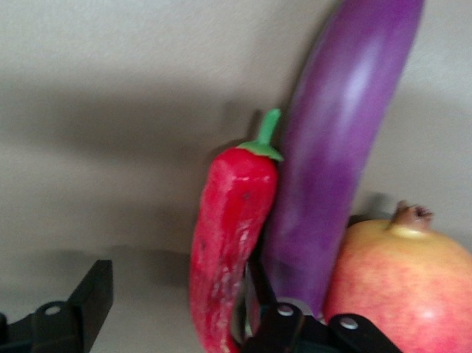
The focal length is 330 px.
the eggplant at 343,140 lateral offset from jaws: 7 cm right
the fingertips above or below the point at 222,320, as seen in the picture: Above
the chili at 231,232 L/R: Right
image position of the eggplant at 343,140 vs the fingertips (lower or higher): Higher
